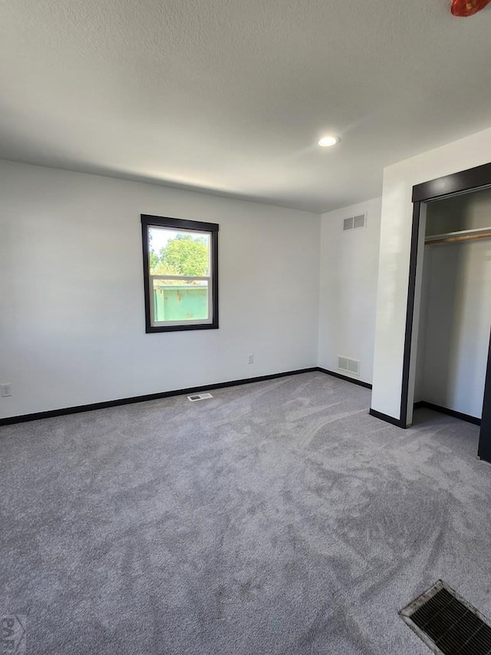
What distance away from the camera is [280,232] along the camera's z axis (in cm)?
457

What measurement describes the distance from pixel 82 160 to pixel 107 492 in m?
2.94

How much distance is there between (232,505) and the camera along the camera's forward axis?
197 centimetres

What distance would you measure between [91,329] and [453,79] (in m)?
3.70

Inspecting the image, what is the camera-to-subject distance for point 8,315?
3053 millimetres

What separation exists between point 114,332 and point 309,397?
256cm

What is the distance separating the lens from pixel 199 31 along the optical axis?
143 cm

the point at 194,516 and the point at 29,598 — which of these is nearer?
the point at 29,598

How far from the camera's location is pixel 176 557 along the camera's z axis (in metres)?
1.59

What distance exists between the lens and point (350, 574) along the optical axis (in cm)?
149

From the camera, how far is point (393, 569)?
152 cm

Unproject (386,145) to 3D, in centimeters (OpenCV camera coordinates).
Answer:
(119, -154, 255)

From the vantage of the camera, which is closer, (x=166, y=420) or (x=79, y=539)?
(x=79, y=539)

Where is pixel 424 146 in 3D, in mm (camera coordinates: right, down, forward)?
(1536, -1553, 2588)

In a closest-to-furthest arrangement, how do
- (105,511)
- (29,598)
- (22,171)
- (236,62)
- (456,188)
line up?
(29,598) < (236,62) < (105,511) < (456,188) < (22,171)

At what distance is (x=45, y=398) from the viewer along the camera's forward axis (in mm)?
3283

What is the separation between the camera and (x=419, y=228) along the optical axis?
2.84 meters

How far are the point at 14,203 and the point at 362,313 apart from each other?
4333mm

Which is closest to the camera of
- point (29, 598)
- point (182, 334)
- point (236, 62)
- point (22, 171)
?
point (29, 598)

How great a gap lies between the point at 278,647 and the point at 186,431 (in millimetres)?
1971

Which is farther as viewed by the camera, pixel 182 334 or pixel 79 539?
pixel 182 334

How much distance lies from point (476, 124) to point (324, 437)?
2808mm

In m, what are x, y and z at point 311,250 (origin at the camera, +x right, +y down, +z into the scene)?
(1.08, -1.25, 4.91)
